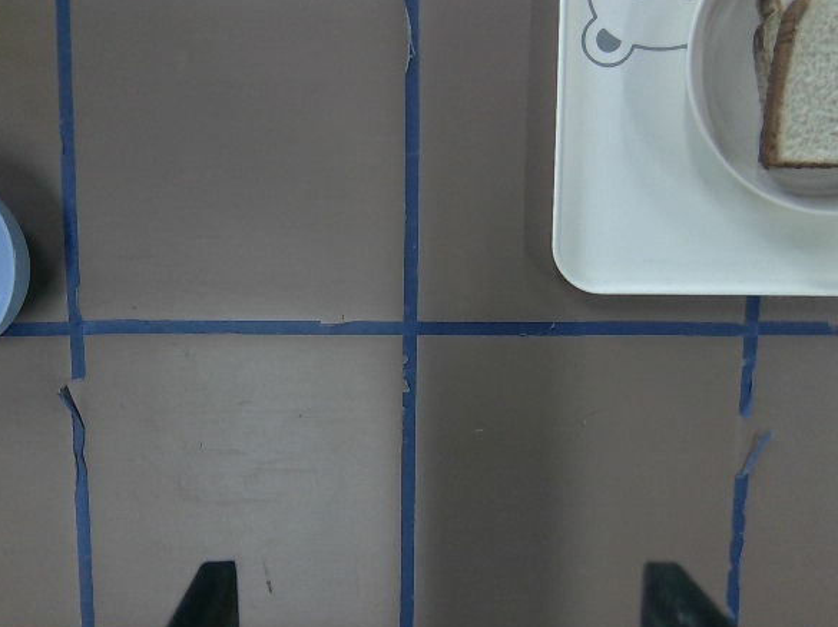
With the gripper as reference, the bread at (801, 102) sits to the right.
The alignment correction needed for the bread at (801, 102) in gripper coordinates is 9.9in to the right and 7.0in up.
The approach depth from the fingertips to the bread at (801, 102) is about 11.1in.
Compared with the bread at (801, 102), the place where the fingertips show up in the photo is lower.
